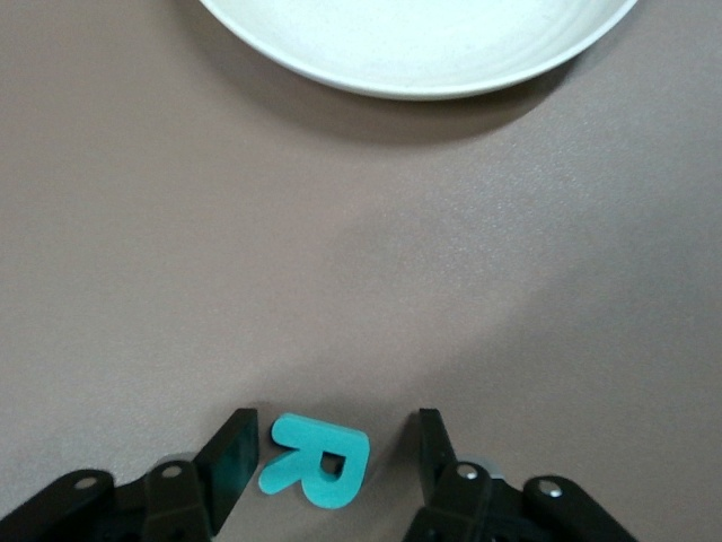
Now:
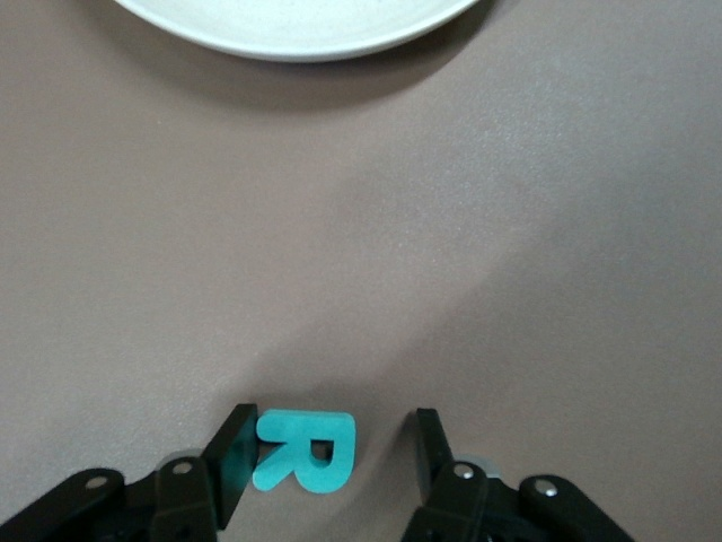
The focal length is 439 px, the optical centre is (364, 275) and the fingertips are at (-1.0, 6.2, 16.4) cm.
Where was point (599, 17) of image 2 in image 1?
[678, 82]
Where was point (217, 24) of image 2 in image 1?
[312, 55]
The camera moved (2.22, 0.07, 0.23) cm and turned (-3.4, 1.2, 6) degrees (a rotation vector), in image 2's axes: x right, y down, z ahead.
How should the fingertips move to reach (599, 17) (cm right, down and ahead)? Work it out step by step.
In image 1: (678, 82)
Lens distortion: small
Corrected for the turn = (678, 82) rotated by (3.4, -1.2, -6) degrees = (650, 21)
Parallax in x = 650 - 599 = 51 px
Pixels from centre = 650 - 364 = 286 px
Depth = (focal length * move right - pixels from centre * move ahead) / parallax = (439 * 2.22 - 286 * 0.23) / 51 = (974.58 - 65.78) / 51 = 908.8 / 51 = 17.8 cm
Right of the camera ~ 9.7 cm
Down from the camera ~ -10.6 cm
From the fingertips = (right, down, depth) - fingertips = (9.7, -10.6, 17.8) - (-1.0, 6.2, 16.4) = (10.7, -16.8, 1.4) cm
Would closing now pinch that exact spot? no
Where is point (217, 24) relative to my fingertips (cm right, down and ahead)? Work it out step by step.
In image 1: (312, 55)
Lens distortion: small
Corrected for the turn = (312, 55) rotated by (3.4, -1.2, -6) degrees = (276, 28)
Parallax in x = 276 - 217 = 59 px
Pixels from centre = 276 - 364 = -88 px
Depth = (focal length * move right - pixels from centre * move ahead) / parallax = (439 * 2.22 - (-88) * 0.23) / 59 = (974.58 - (-20.24)) / 59 = 994.82 / 59 = 16.9 cm
Right of the camera = (x - centre x) * depth / focal length = (217 - 364) * 16.9 / 439 = -5.7 cm
Down from the camera = (y - centre y) * depth / focal length = (24 - 275) * 16.9 / 439 = -9.7 cm
From the fingertips = (right, down, depth) - fingertips = (-5.7, -9.7, 16.9) - (-1.0, 6.2, 16.4) = (-4.7, -15.9, 0.5) cm
Would closing now pinch that exact spot? no
